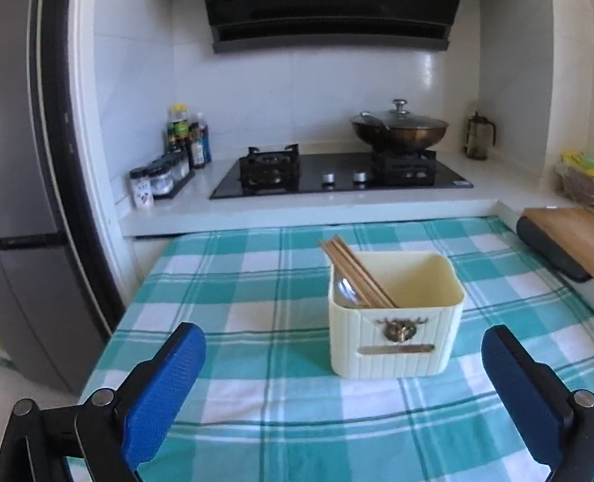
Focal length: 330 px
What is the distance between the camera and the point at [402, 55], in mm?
1113 mm
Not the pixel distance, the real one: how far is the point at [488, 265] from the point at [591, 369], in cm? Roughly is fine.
32 cm
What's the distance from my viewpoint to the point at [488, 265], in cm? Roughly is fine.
61 cm
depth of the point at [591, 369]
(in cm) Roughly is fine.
32 cm
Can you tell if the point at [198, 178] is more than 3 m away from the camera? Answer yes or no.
no
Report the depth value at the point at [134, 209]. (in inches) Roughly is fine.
34 in
